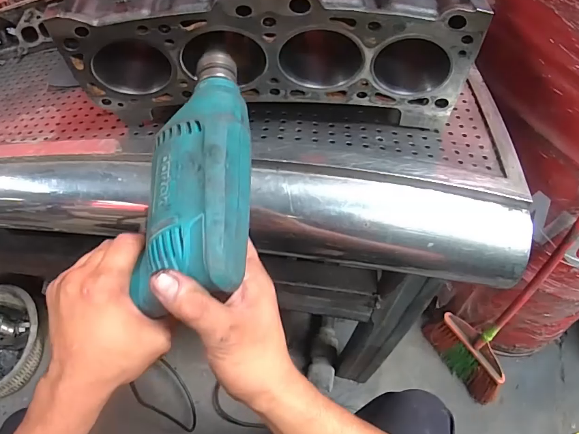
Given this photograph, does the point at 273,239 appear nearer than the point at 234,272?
No

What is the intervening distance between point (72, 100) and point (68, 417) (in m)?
0.395

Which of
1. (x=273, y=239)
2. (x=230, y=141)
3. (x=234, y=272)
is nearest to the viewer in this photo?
(x=234, y=272)

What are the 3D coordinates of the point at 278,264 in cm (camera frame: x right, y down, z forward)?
(-1.6, 6.7, 59.0)

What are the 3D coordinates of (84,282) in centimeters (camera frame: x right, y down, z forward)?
(-13.2, 4.1, 24.7)

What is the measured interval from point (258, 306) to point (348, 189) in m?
0.148

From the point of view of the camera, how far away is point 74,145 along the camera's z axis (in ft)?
1.262

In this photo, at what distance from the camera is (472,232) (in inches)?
14.36

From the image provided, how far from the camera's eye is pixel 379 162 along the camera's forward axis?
1.223 feet

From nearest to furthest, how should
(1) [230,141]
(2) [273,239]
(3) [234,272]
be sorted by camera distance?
(3) [234,272] < (1) [230,141] < (2) [273,239]

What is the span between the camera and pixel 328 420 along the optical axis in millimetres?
275

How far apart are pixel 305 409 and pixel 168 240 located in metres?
0.149

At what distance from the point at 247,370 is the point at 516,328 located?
0.820 m

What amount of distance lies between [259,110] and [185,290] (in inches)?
10.15

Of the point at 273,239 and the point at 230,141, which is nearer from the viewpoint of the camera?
the point at 230,141

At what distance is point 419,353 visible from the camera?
0.915 m

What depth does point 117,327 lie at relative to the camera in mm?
249

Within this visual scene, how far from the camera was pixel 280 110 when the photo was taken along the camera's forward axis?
1.447 ft

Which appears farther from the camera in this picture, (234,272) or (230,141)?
(230,141)

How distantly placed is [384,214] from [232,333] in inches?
7.20

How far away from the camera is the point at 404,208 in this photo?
366 millimetres

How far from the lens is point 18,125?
1.431 feet

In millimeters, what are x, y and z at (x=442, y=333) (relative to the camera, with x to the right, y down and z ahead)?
(360, 241, 887)
